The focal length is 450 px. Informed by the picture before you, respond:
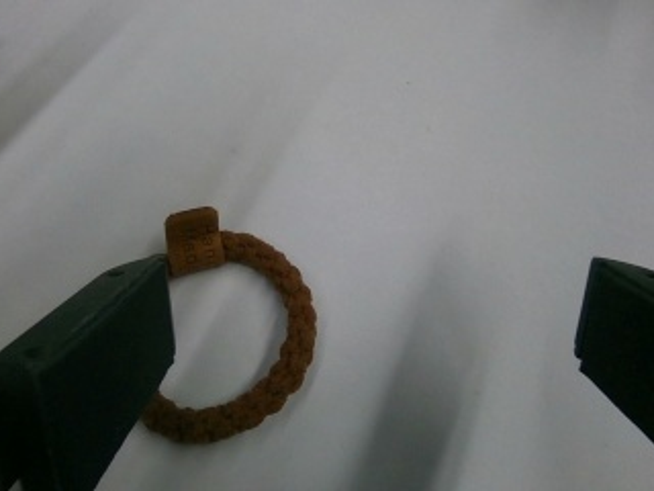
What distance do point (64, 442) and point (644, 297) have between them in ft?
0.30

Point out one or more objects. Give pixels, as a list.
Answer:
- ring (303, 311)

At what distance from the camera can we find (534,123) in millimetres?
172

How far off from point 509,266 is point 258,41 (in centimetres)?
12.0

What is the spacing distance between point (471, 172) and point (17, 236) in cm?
14.3

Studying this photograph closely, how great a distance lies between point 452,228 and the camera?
0.15m

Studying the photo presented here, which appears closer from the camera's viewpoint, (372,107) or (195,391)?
(195,391)

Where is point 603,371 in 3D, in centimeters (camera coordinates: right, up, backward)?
(5.3, -2.4, -8.4)

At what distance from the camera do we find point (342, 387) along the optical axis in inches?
4.76

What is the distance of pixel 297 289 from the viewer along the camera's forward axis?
12.1 cm

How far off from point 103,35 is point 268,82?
5.8 cm

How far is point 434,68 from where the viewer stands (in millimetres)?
174

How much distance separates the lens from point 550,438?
0.410 ft

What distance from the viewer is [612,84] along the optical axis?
0.621 ft

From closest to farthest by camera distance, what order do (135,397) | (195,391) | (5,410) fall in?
(5,410), (135,397), (195,391)

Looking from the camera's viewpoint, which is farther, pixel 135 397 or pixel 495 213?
pixel 495 213

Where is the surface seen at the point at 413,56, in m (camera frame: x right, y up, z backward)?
(0.035, 0.075, -0.175)

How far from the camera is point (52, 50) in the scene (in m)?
0.15
